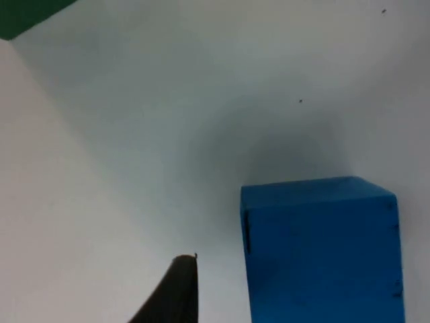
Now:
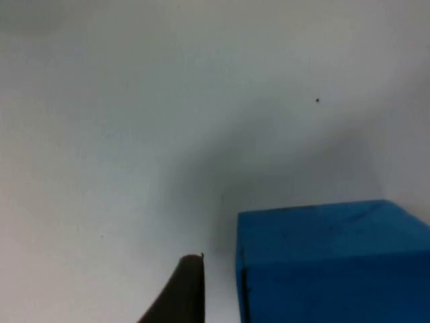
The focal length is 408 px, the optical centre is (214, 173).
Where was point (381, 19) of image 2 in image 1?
[351, 36]
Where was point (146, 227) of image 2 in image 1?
[170, 197]
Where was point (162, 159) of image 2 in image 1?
[183, 144]
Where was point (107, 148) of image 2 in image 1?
[140, 134]
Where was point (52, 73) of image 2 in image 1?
[99, 76]
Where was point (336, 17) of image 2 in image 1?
[318, 35]
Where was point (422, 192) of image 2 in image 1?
[385, 170]
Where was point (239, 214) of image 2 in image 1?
[242, 187]
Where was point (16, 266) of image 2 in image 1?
[65, 229]
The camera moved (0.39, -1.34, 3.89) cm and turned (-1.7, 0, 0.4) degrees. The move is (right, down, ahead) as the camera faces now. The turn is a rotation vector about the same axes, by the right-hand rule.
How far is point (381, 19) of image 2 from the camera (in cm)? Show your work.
Same point in image 1: (351, 36)
Lens distortion: small
Corrected for the turn = (351, 36) rotated by (1.7, 0, -0.4) degrees = (351, 21)
Disparity in x = 351 - 381 = -30 px
Pixels from centre = 351 - 214 = 137 px
Depth = (focal length · move right - pixels from centre · move ahead) / disparity = (408 · 0.39 - 137 · 3.89) / (-30) = (159.12 - 532.93) / (-30) = -373.81 / (-30) = 12.5 cm
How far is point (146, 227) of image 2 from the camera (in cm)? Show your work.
Same point in image 1: (170, 197)
Lens distortion: small
Corrected for the turn = (170, 197) rotated by (1.7, 0, -0.4) degrees = (170, 185)
Disparity in y = 185 - 227 = -42 px
Pixels from centre = 185 - 173 = 12 px
Depth = (focal length · move down - pixels from centre · move ahead) / disparity = (408 · (-1.34) - 12 · 3.89) / (-42) = (-546.72 - 46.68) / (-42) = -593.4 / (-42) = 14.1 cm
